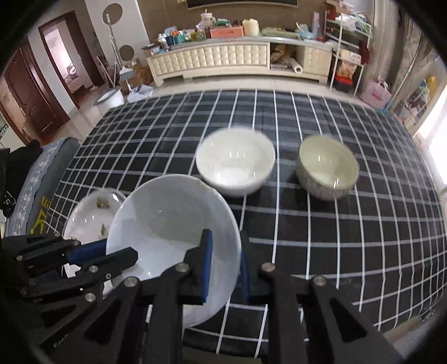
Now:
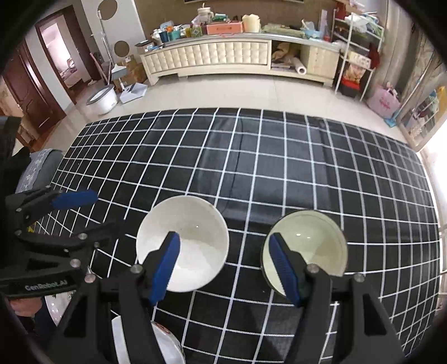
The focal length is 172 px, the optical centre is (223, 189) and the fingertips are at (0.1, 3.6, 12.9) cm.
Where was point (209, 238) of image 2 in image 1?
[256, 164]
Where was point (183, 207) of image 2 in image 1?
[232, 140]
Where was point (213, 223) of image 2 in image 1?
[259, 150]
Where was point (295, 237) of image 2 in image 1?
[317, 161]
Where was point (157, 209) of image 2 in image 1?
[210, 142]
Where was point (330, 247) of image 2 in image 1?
[345, 166]
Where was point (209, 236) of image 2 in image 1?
[256, 161]
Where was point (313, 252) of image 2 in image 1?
[332, 173]
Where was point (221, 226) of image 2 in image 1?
[267, 151]
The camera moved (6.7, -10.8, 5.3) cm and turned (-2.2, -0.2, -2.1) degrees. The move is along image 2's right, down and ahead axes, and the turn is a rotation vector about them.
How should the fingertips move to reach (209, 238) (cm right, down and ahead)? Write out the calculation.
Same point in image 1: (256, 164)
Lens distortion: small
Corrected for the turn = (256, 164) rotated by (2.2, 0.2, 2.1) degrees = (258, 158)
Disparity in y = 158 - 238 = -80 px
Pixels from centre = 158 - 189 = -31 px
Depth = (focal length * move down - pixels from centre * move ahead) / disparity = (172 * (-10.8) - (-31) * 5.3) / (-80) = (-1857.6 - (-164.3)) / (-80) = -1693.3 / (-80) = 21.2 cm
Right of the camera ~ -1.8 cm
Down from the camera ~ 6.3 cm
Offset = (right, down, depth) - fingertips = (-1.8, 6.3, 21.2) - (0.1, 3.6, 12.9) = (-1.9, 2.7, 8.3) cm
Would closing now pinch that exact spot? no
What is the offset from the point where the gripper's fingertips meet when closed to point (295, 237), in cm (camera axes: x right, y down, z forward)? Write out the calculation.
Same point in image 1: (317, 161)
Lens distortion: too large to triangulate
Depth by eye ~ 18.9 cm
Right of the camera ~ 8.7 cm
Down from the camera ~ 5.8 cm
Offset = (right, down, depth) - fingertips = (8.7, 5.8, 18.9) - (0.1, 3.6, 12.9) = (8.6, 2.2, 6.0) cm
Would closing now pinch that exact spot? no
